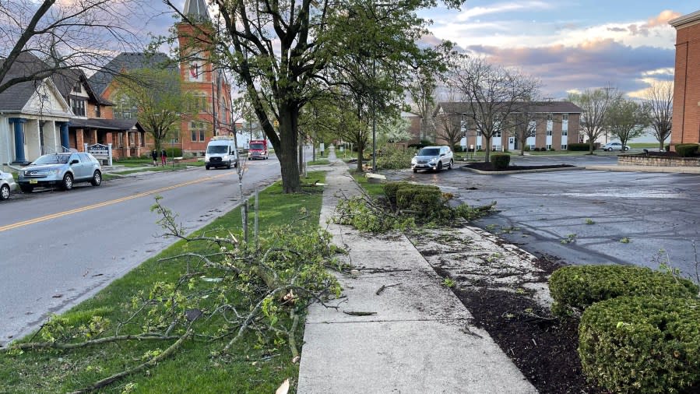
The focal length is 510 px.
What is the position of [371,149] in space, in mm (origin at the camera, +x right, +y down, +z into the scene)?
(2074, -4648, 49844)

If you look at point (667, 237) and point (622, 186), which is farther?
point (622, 186)

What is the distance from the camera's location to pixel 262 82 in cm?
1922

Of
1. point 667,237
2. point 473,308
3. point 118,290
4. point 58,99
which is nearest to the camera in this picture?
point 473,308

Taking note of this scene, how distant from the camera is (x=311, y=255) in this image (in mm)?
6953

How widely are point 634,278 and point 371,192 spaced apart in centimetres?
1481

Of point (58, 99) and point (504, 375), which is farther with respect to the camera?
point (58, 99)

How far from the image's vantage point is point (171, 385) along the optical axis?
3637 millimetres

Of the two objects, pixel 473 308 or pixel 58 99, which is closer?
pixel 473 308

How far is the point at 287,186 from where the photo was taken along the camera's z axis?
761 inches

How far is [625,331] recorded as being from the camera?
3.02m

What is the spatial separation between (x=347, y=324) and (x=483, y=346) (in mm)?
1288

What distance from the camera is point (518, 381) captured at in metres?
3.58

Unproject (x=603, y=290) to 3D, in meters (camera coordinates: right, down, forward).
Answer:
(2.00, 0.74, 3.99)

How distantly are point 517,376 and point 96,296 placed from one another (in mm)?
4926

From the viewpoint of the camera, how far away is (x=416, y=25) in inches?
660

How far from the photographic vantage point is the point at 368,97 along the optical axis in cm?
1727

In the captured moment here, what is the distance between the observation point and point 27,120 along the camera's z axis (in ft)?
113

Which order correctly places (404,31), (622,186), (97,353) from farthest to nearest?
(622,186) > (404,31) > (97,353)

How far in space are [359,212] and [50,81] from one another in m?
33.2

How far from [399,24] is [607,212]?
827 centimetres

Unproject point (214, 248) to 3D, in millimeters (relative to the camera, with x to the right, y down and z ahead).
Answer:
(-2284, 860, 8516)

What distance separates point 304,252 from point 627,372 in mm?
4357
